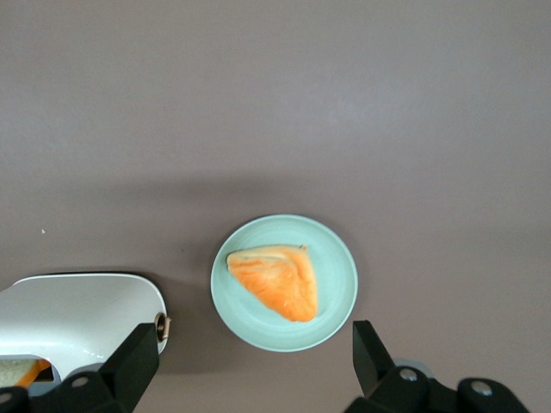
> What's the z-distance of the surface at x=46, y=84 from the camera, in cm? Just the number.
43.8
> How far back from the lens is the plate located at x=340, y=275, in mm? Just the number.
460
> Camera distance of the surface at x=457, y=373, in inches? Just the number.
19.5
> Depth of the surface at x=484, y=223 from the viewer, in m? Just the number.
0.453
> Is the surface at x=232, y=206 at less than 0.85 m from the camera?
yes
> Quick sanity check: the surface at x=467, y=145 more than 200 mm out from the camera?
yes
